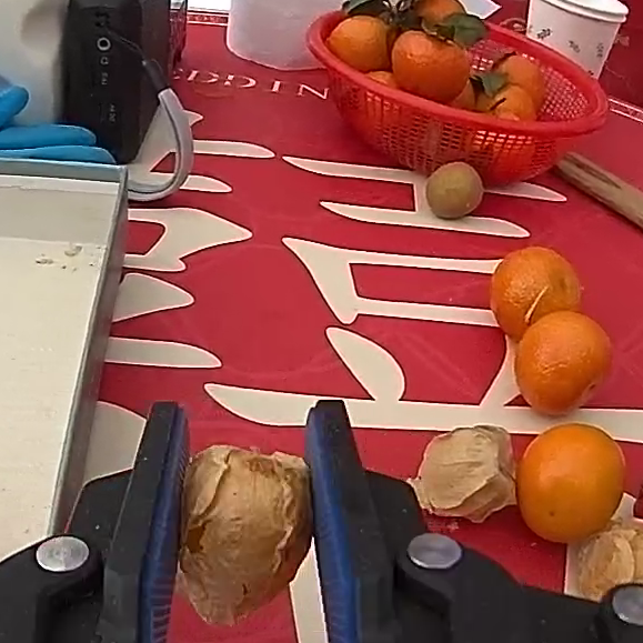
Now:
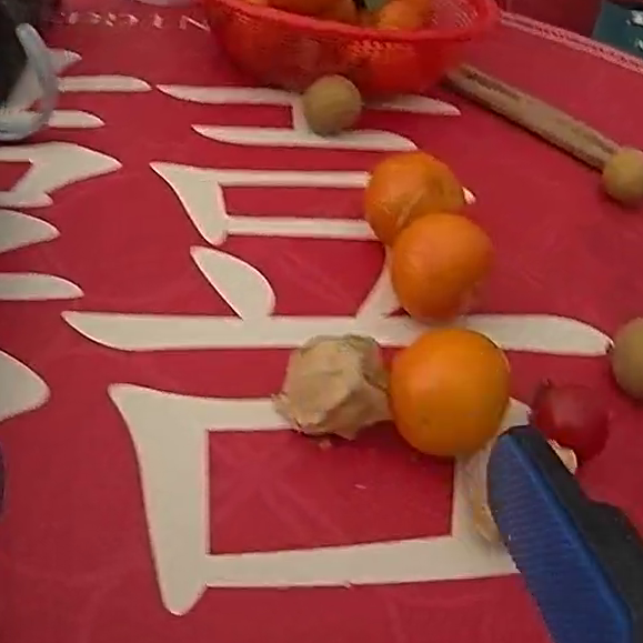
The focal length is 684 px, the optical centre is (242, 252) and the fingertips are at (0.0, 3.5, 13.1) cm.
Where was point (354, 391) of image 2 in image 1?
[491, 481]
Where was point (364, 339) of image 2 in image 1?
[496, 430]
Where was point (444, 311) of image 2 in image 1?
[564, 404]
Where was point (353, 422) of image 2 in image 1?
[484, 508]
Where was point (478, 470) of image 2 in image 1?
[590, 557]
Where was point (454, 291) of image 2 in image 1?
[576, 387]
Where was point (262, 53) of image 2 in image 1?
[387, 133]
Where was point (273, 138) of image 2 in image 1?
[398, 218]
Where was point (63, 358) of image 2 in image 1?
[205, 428]
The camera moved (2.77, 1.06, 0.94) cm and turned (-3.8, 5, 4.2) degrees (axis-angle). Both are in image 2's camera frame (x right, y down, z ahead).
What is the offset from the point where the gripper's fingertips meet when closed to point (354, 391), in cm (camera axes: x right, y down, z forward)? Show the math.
Match in image 1: (491, 481)
Lens distortion: too large to triangulate
Depth by eye ≈ 16.9 cm
Right of the camera = (x − centre x) × depth / focal length = (354 − 242) × 16.9 / 684 = 2.8 cm
Down from the camera = (y − centre y) × depth / focal length = (391 − 252) × 16.9 / 684 = 3.4 cm
From the fingertips = (right, down, depth) − fingertips = (2.8, 3.4, 16.9) − (0.0, 3.5, 13.1) = (2.8, -0.1, 3.8) cm
Would the fingertips close on that exact spot? no
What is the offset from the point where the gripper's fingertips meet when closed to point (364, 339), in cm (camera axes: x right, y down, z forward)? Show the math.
Match in image 1: (496, 430)
Lens distortion: too large to triangulate
Depth by eye ≈ 18.4 cm
Right of the camera = (x − centre x) × depth / focal length = (364 − 242) × 18.4 / 684 = 3.3 cm
Down from the camera = (y − centre y) × depth / focal length = (339 − 252) × 18.4 / 684 = 2.3 cm
From the fingertips = (right, down, depth) − fingertips = (3.3, 2.3, 18.4) − (0.0, 3.5, 13.1) = (3.3, -1.2, 5.3) cm
Would the fingertips close on that exact spot? no
